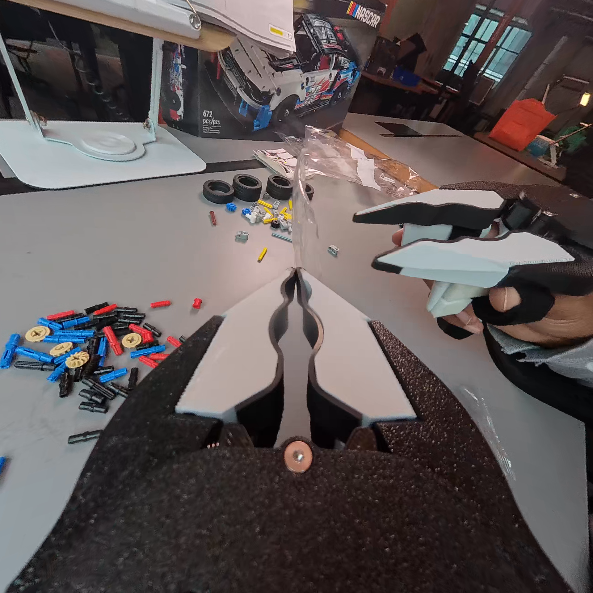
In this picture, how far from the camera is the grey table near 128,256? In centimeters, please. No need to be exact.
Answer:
25 cm.
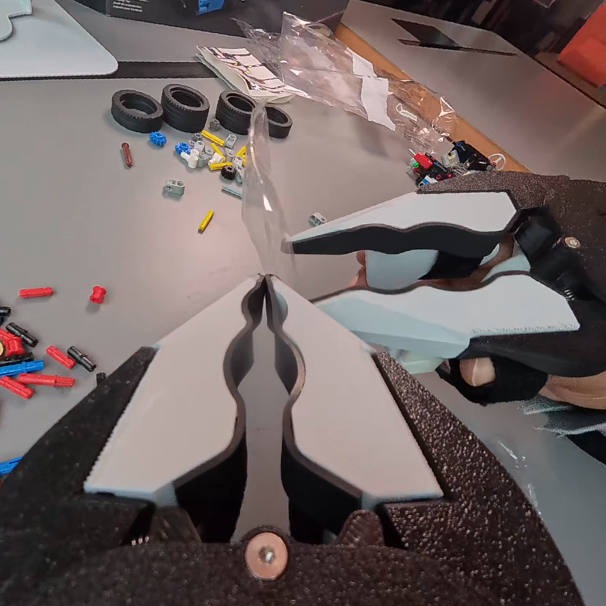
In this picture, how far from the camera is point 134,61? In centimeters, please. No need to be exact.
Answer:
38 cm.
